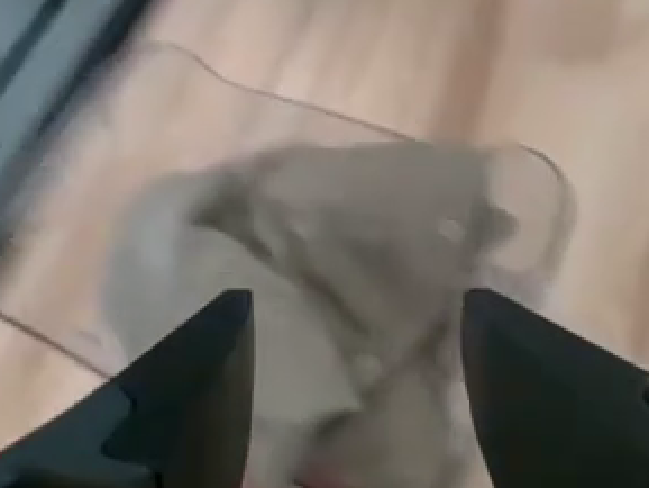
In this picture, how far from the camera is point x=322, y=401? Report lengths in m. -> Roughly 0.316 m from the viewpoint.
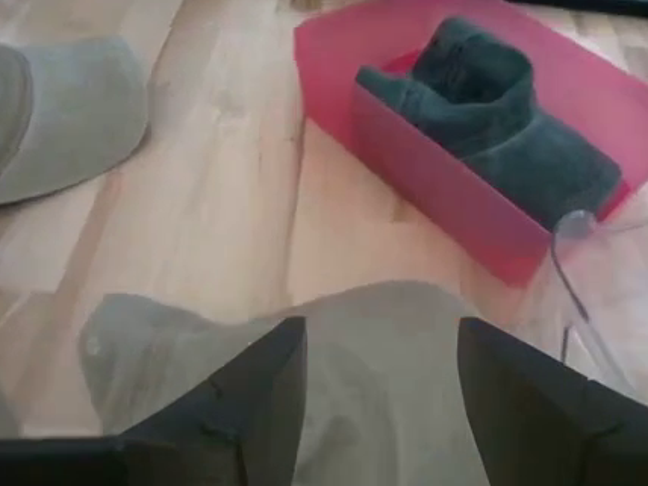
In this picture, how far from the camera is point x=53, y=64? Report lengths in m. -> Roughly 0.347 m from the viewpoint.
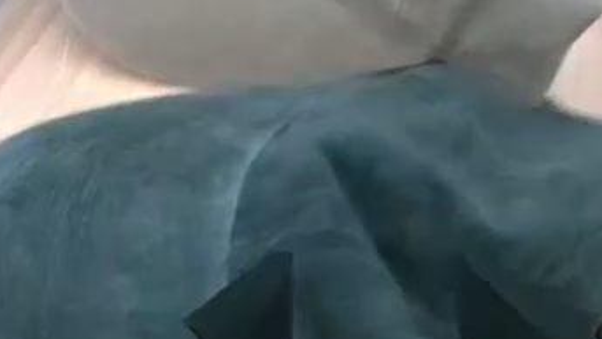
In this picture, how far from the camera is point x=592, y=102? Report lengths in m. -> Roughly 0.235 m from the viewpoint.
